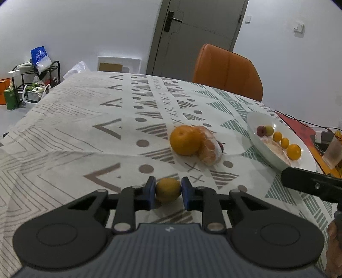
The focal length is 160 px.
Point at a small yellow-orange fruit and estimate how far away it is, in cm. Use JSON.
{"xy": [167, 190], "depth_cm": 12.8}
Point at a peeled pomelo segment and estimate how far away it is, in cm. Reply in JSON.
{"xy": [210, 152], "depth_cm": 20.1}
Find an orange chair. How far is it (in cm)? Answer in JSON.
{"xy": [226, 70], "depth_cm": 74.2}
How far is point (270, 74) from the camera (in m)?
1.009
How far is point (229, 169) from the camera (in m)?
0.219
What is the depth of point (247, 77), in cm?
76.6
